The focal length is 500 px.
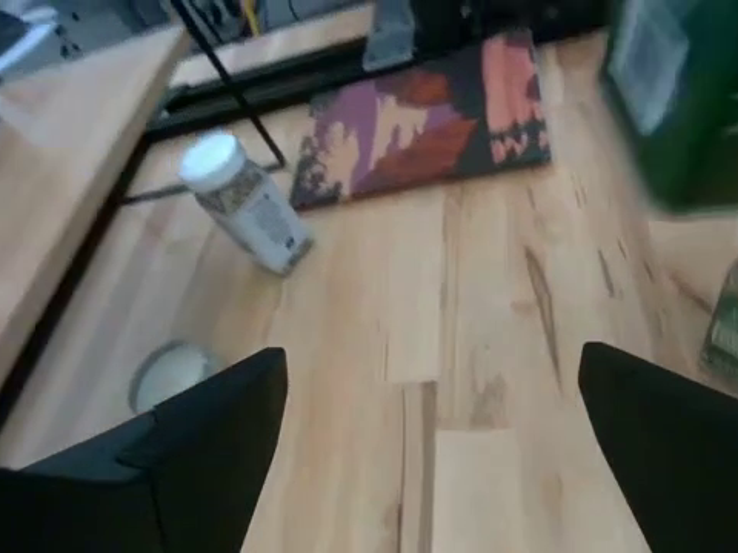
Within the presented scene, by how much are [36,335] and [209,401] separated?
1.587 ft

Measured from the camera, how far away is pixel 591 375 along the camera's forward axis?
100mm

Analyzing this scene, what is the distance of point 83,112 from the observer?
0.34 metres

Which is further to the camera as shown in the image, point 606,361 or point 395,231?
point 395,231

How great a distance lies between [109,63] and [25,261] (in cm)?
19.4

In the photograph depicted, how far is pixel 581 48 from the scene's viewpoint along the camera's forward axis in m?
0.42

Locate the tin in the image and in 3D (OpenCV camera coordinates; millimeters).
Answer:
[731,92], at (58, -29, 76)

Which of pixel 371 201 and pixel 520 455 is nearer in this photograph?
pixel 520 455

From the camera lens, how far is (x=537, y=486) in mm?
243

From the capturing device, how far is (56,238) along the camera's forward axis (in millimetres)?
258

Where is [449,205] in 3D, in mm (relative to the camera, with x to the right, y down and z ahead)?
(61, -54, 374)

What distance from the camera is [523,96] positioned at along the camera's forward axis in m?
0.39

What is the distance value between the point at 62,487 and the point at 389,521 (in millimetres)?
245

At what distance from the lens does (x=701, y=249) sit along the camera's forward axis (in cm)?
28.1

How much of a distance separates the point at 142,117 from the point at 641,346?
12.95 inches

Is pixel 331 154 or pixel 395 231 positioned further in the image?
pixel 331 154

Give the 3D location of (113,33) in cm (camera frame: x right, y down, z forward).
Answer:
(-150.5, -143.7, 301.3)

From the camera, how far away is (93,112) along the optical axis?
1.098 feet
